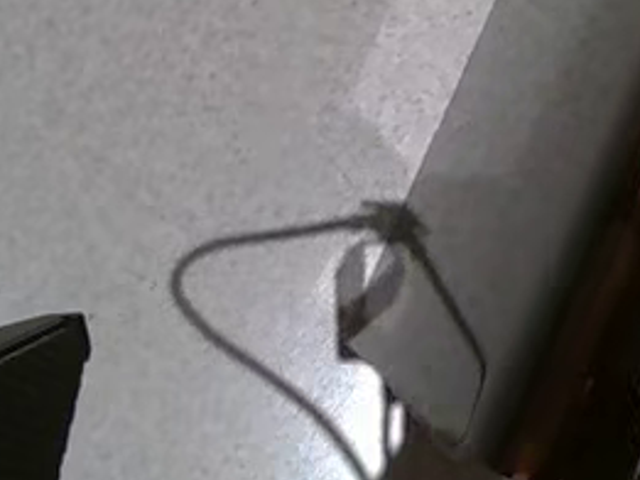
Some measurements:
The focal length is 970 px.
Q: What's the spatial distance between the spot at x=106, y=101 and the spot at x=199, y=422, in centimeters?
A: 19.2 centimeters
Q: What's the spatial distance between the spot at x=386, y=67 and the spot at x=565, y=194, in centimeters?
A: 34.5 centimeters
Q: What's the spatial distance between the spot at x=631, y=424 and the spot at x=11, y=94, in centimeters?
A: 47.7 centimeters
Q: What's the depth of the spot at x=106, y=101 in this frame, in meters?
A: 0.566 meters
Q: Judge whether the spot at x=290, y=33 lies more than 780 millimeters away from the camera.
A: nope
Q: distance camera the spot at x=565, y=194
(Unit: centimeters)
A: 21.6 centimeters
